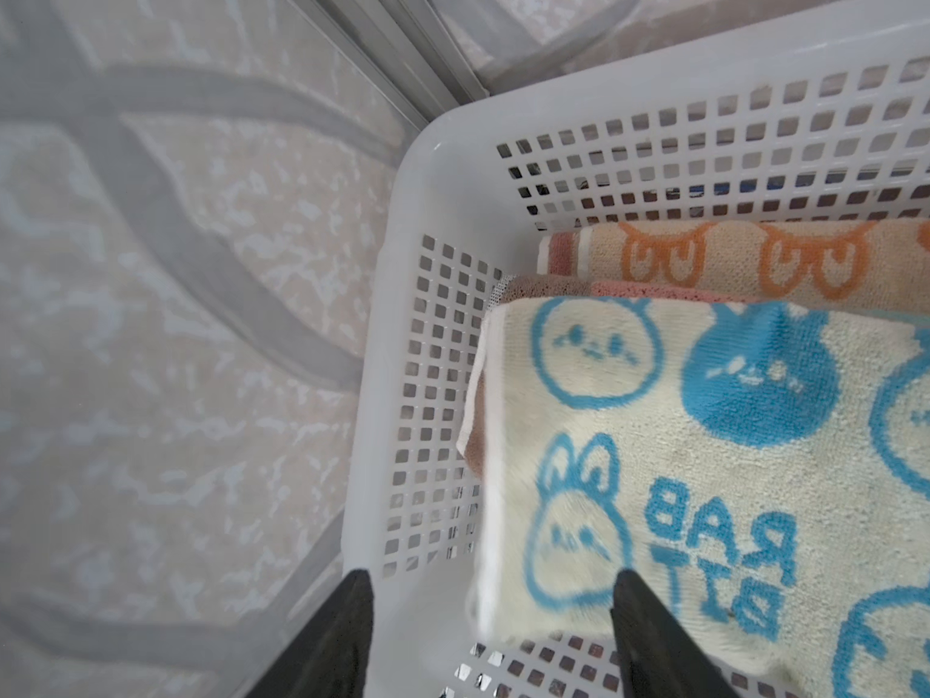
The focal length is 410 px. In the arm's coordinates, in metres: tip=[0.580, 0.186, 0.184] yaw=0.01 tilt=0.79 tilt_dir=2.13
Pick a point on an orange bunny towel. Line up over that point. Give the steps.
Orange bunny towel: at (796, 258)
Spot straight below the gripper: (591, 527)
Error right in the picture ≈ 0.088 m
Error up in the picture ≈ 0.104 m
Picture right, in the arm's axes = (cos(yaw), sin(yaw)) = (cos(0.01), sin(0.01)) = (1.000, 0.010)
Picture up, in the arm's axes = (-sin(yaw), cos(yaw)) = (-0.010, 1.000)
Move = error right * picture right + error up * picture up = 0.088 * (1.000, 0.010) + 0.104 * (-0.010, 1.000) = (0.087, 0.105) m
Target = tip + move = (0.580, 0.186) + (0.087, 0.105) = (0.667, 0.291) m
Distance to move = sqrt(0.087^2 + 0.105^2) = 0.136 m
Lined up before the move (within 0.02 m)? 0.136 >= 0.02, so no
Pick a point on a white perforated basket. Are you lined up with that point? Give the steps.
White perforated basket: at (393, 316)
Spot straight below the gripper: (591, 527)
Error right in the picture ≈ -0.085 m
Error up in the picture ≈ 0.091 m
Picture right, in the arm's axes = (cos(yaw), sin(yaw)) = (cos(0.01), sin(0.01)) = (1.000, 0.010)
Picture up, in the arm's axes = (-sin(yaw), cos(yaw)) = (-0.010, 1.000)
Move = error right * picture right + error up * picture up = -0.085 * (1.000, 0.010) + 0.091 * (-0.010, 1.000) = (-0.086, 0.090) m
Target = tip + move = (0.580, 0.186) + (-0.086, 0.090) = (0.494, 0.276) m
Distance to move = sqrt((-0.086)^2 + 0.090^2) = 0.124 m
Lined up (within 0.02 m)? 0.124 >= 0.02, so no
